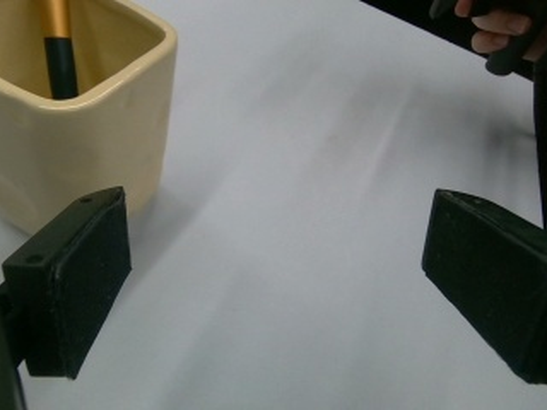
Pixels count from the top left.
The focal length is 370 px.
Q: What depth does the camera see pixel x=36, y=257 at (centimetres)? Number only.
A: 6.3
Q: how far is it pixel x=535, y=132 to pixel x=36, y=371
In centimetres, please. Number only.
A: 52.6
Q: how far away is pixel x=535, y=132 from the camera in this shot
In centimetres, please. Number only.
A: 44.9
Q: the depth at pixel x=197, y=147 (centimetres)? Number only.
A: 28.3
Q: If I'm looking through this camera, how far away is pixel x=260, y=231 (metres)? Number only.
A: 0.254
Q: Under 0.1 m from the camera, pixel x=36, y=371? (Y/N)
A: Y
